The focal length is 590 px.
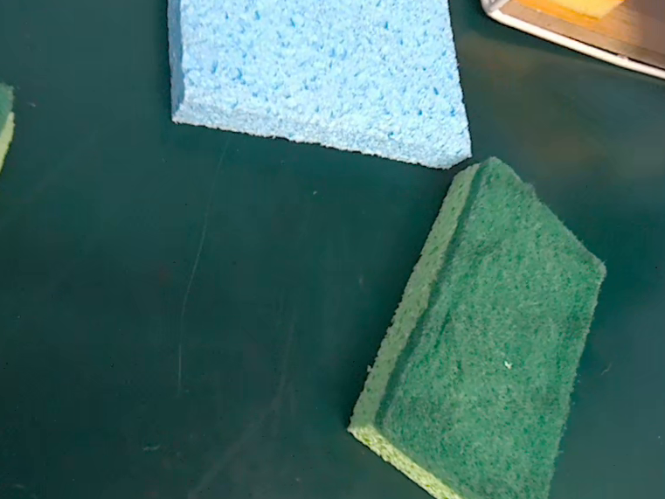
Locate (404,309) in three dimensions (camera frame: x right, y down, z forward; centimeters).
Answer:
(2.4, 2.0, 20.5)

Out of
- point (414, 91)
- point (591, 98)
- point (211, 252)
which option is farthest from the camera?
point (591, 98)

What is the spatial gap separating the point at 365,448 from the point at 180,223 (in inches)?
3.55

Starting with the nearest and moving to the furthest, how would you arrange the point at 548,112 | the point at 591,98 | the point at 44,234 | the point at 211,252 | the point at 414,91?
the point at 44,234
the point at 211,252
the point at 414,91
the point at 548,112
the point at 591,98

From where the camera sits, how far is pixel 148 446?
0.514 ft

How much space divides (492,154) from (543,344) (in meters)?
0.08

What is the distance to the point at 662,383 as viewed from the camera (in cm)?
28.0

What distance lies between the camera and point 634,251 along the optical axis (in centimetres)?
29.4

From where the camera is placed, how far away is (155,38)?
7.36 inches

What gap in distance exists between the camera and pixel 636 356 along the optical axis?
275 mm

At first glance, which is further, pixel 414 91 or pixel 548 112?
pixel 548 112

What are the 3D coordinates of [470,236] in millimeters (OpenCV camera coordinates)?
(47, -4, 210)

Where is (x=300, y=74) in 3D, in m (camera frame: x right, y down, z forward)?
(-0.012, -0.054, 0.197)

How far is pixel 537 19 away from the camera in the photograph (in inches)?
11.11

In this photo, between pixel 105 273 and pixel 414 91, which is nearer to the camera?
pixel 105 273

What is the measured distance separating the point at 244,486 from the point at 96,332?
59 millimetres

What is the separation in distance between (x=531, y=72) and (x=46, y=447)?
0.825 feet

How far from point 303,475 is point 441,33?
165mm

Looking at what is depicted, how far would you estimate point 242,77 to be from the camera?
185 mm

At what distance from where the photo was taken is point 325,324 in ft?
0.64

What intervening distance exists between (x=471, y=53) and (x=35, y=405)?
21.8 cm

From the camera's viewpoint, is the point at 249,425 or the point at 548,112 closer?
the point at 249,425

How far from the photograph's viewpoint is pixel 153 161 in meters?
0.18
